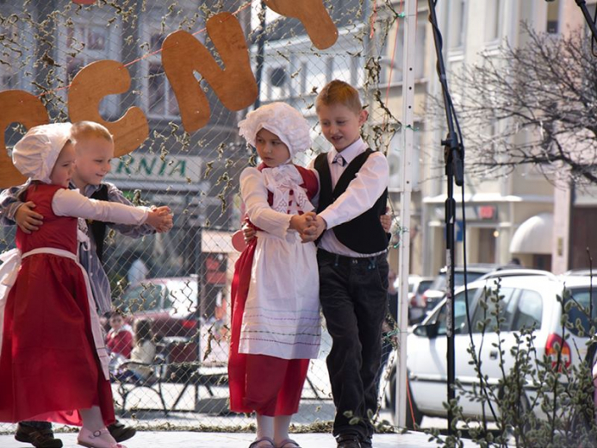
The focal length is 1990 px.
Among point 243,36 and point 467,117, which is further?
point 467,117

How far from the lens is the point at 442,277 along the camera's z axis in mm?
42449

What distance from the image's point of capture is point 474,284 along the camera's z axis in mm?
19286

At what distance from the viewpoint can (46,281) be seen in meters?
7.66

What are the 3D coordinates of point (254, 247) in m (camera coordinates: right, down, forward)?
(-0.18, 0.10, 8.20)

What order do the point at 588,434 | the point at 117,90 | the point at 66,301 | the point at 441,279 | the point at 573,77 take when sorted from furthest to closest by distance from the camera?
the point at 441,279, the point at 573,77, the point at 117,90, the point at 66,301, the point at 588,434

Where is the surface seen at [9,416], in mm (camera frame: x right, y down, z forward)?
(-1091, 728, 7535)

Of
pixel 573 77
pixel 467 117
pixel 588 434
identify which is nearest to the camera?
pixel 588 434

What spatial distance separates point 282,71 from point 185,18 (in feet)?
5.94

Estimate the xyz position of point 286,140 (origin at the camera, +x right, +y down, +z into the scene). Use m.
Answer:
(-0.05, -0.34, 8.06)

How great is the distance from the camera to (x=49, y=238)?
7764 mm

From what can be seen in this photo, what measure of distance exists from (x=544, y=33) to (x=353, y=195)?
782 inches

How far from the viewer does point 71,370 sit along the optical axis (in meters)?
7.56

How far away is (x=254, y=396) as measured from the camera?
7.77 m

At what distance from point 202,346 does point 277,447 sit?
4.98 m

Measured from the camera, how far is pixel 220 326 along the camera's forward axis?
12613mm

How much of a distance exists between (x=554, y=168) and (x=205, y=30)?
17599mm

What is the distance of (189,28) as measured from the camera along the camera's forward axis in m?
11.9

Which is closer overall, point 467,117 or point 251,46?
point 251,46

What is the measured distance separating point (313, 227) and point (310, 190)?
2.66ft

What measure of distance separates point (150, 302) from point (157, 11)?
2547 mm

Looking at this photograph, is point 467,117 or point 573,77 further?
point 467,117

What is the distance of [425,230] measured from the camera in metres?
64.3
